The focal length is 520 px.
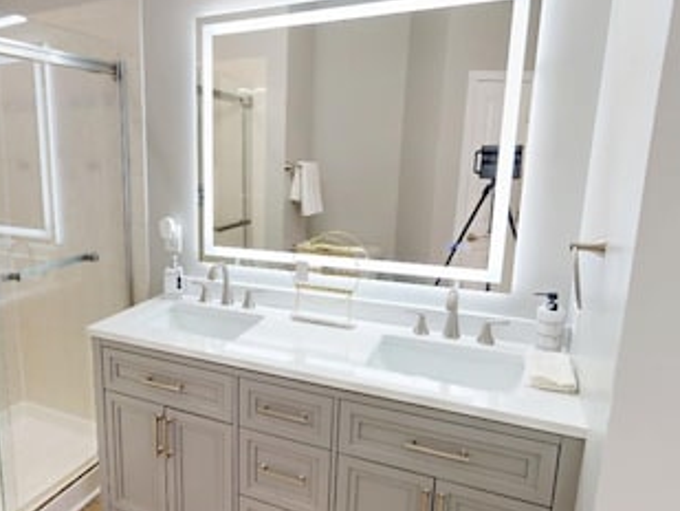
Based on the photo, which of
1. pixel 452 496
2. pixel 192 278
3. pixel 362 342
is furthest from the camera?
pixel 192 278

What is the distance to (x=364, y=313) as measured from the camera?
200 cm

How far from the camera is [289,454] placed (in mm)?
1559

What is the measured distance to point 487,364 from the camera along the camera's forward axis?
5.89 feet

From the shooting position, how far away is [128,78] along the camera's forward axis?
2.10 metres

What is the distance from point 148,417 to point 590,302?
4.31 feet

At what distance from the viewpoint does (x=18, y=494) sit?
1813mm

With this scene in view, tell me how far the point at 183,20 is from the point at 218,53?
20cm

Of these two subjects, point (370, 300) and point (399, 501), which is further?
point (370, 300)

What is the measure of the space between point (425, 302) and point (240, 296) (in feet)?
2.32

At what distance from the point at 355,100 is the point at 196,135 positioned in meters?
0.65

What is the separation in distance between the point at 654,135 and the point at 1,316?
8.24 feet

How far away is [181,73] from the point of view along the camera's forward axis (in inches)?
80.7

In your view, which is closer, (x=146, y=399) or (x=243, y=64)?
(x=146, y=399)

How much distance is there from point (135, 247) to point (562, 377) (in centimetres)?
169

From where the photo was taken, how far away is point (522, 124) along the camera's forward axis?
1.81 meters

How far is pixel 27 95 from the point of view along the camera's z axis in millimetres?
2083

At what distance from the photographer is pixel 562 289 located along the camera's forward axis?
6.06ft

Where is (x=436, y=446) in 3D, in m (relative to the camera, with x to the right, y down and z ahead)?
(0.23, 0.49, 1.45)

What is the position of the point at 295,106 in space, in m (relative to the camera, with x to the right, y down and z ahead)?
(-0.19, -0.56, 1.99)

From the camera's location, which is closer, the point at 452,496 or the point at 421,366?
the point at 452,496

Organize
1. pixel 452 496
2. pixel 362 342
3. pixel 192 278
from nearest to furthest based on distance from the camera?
pixel 452 496
pixel 362 342
pixel 192 278

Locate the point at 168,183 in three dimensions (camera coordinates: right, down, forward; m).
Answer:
(-0.75, -0.31, 2.15)
